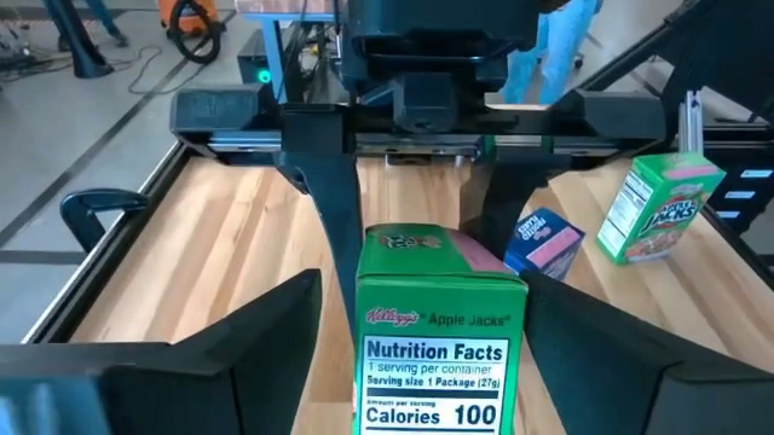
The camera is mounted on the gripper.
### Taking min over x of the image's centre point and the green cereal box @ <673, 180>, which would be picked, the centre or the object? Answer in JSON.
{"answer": "the centre"}

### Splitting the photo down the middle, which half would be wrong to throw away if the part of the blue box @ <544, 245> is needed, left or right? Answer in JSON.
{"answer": "right"}

